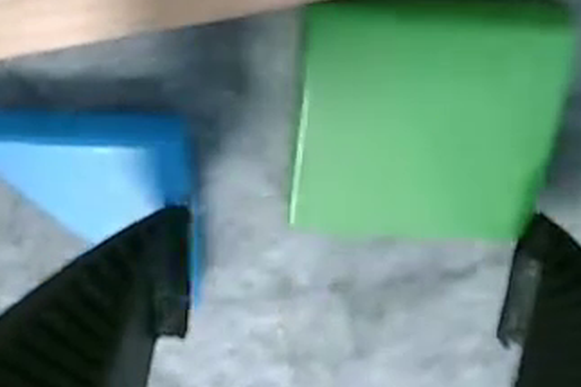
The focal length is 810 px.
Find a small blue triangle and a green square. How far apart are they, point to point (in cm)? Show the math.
Small blue triangle: pixel (101, 170), depth ≈ 12.1 cm
Green square: pixel (432, 98), depth ≈ 11.0 cm
Offset across the image ≈ 4.8 cm
Depth offset = 12.1 − 11.0 = 1.1 cm
Straight-line distance = √(offset across the image² + depth offset²) = √(4.8² + 1.1²) = 4.9 cm
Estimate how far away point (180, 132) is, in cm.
12.1
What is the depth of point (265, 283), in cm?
13.9
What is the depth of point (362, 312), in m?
0.139
